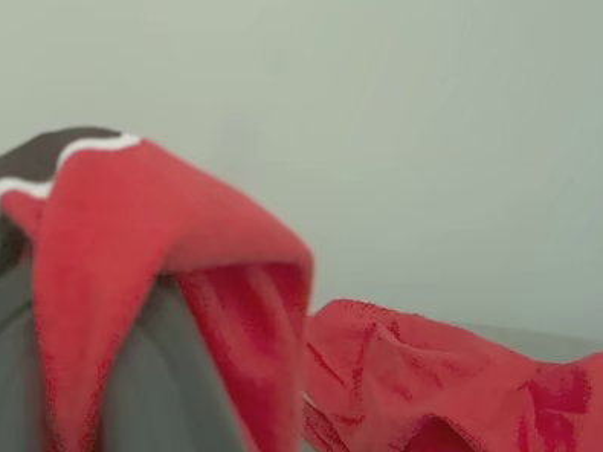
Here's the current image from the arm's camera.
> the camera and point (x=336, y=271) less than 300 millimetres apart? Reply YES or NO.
NO
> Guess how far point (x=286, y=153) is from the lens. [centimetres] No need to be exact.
63 centimetres
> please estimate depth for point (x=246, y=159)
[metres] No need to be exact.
0.63 metres
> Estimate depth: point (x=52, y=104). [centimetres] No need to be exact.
58 centimetres
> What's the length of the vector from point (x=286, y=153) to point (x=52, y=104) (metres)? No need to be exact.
0.19 metres
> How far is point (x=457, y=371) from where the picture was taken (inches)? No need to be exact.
13 inches
